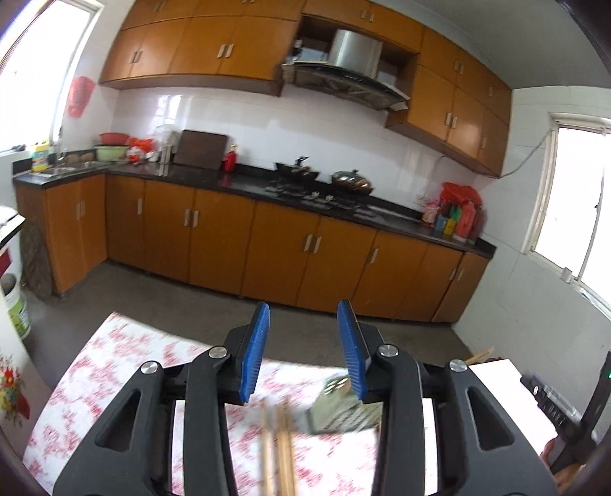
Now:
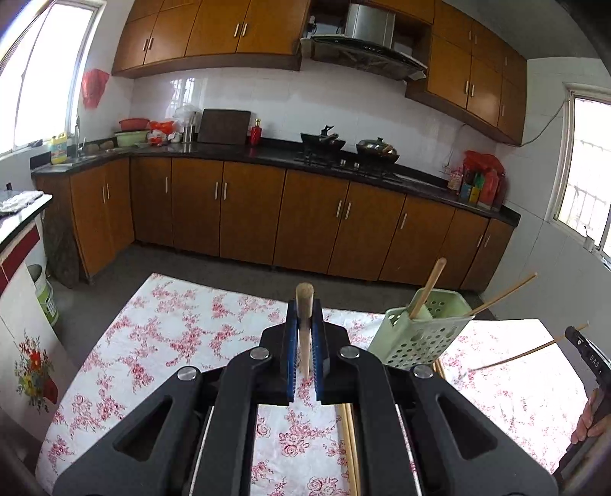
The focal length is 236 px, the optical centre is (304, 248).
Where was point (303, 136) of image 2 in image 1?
[277, 165]
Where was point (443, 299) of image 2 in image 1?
hidden
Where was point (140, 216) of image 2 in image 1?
[113, 235]
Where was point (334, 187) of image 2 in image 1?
[304, 221]
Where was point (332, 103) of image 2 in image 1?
[309, 132]
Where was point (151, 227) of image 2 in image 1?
[123, 247]
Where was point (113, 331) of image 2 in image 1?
[75, 370]
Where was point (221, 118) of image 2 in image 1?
[199, 141]
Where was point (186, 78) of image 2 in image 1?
[169, 95]
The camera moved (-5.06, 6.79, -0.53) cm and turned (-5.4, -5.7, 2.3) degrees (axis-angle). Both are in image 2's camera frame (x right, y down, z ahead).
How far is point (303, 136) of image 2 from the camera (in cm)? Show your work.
In image 1: (277, 165)
Lens distortion: too large to triangulate
Depth by eye ≈ 144.9 cm
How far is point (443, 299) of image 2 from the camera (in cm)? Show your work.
In image 1: hidden, so can't triangulate
Depth by eye ≈ 32.3 cm
